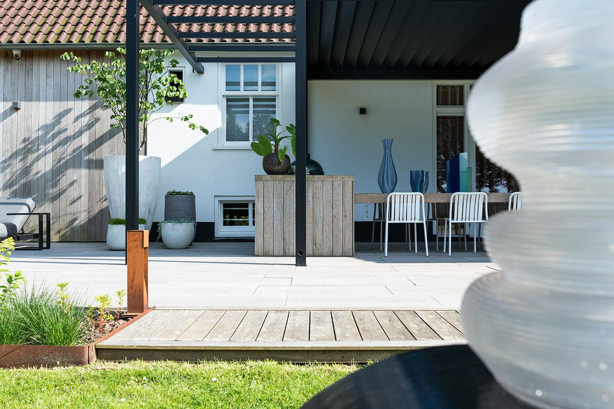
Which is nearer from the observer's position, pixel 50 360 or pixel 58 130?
pixel 50 360

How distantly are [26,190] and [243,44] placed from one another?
4.36 m

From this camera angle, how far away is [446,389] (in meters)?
0.41

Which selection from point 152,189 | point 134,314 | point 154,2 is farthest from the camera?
point 152,189

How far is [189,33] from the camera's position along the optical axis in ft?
19.3

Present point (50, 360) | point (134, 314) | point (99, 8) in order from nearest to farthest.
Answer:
1. point (50, 360)
2. point (134, 314)
3. point (99, 8)

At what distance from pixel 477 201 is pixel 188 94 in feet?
15.5

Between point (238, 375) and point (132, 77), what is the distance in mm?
3717

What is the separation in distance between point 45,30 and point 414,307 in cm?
791

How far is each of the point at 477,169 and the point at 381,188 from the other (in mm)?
2960

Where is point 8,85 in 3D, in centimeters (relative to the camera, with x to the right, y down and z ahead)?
(-497, -198, 782)

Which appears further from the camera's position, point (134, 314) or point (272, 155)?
point (272, 155)

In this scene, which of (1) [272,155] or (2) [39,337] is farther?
(1) [272,155]

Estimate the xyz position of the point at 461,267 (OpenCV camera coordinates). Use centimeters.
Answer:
(151, 62, 460)

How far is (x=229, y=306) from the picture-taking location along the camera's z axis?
273 cm

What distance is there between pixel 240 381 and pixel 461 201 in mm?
4552

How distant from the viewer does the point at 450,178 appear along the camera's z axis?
6570 millimetres

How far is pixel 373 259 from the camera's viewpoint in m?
5.26

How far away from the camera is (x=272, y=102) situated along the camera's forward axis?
312 inches

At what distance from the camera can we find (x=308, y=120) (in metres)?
7.97

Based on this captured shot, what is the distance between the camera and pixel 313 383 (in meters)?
1.78

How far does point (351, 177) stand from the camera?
5512mm

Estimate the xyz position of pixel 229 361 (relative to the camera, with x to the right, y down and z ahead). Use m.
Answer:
(-0.33, 0.66, 1.99)
